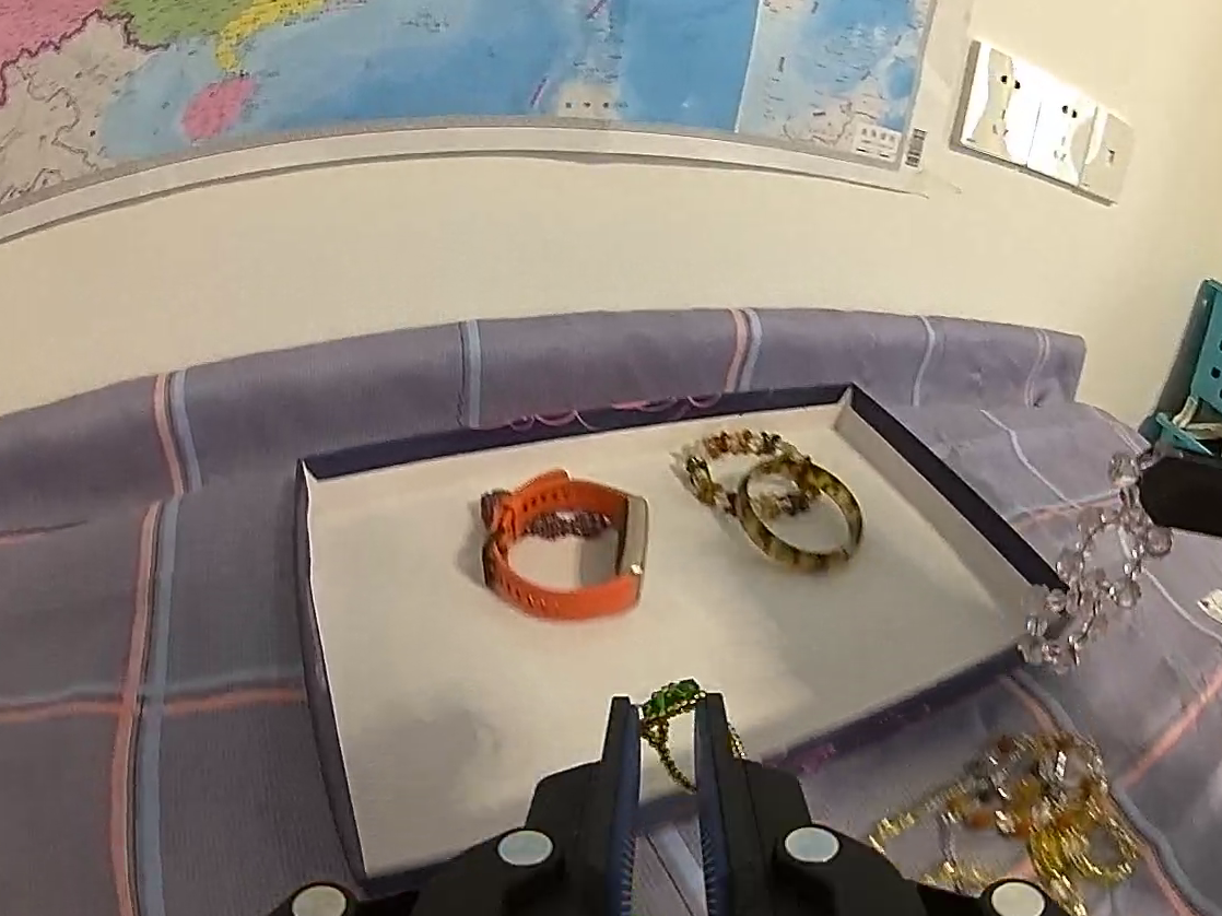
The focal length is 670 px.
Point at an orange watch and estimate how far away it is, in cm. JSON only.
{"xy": [550, 508], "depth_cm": 28.4}
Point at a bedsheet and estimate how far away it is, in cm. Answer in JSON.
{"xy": [131, 820], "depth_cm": 15.1}
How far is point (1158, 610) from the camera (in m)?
0.308
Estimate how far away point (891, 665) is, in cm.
25.6
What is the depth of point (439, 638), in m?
0.233
